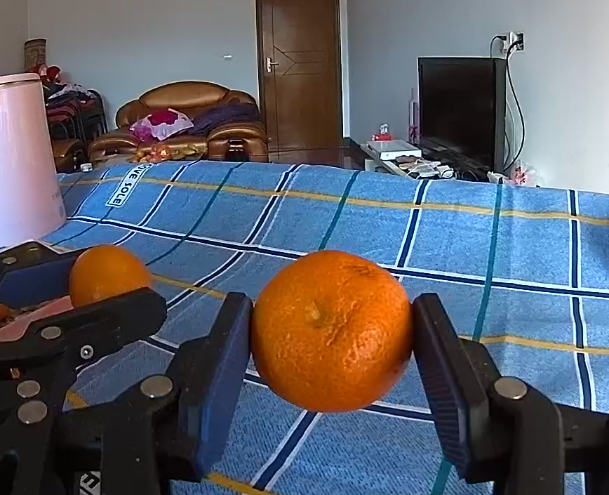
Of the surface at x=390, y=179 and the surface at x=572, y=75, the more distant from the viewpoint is the surface at x=572, y=75.
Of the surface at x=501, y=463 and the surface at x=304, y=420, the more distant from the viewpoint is the surface at x=304, y=420.
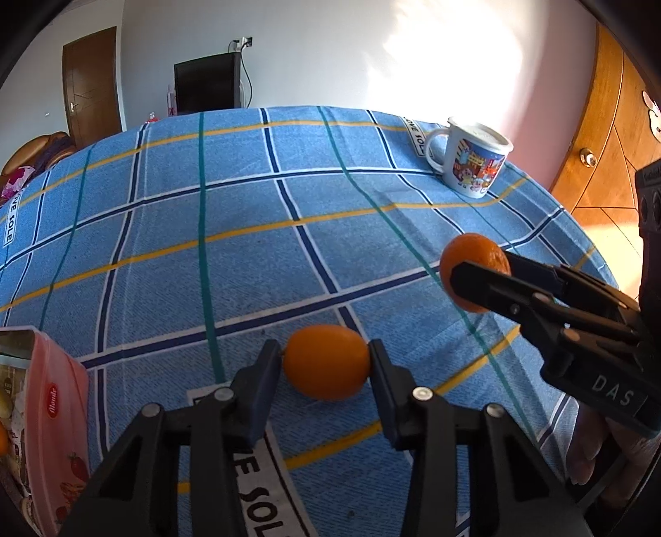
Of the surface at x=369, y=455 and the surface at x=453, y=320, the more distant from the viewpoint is the surface at x=453, y=320.
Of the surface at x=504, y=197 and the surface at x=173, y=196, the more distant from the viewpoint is the surface at x=504, y=197.
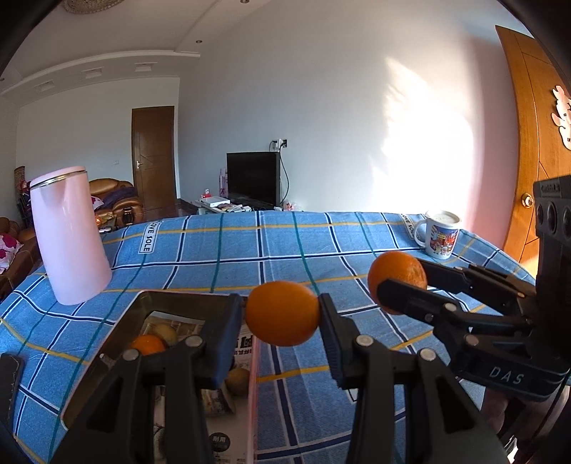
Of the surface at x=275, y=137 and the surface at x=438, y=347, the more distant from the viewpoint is the surface at x=275, y=137.
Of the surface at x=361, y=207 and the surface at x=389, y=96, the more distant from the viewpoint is the surface at x=361, y=207.
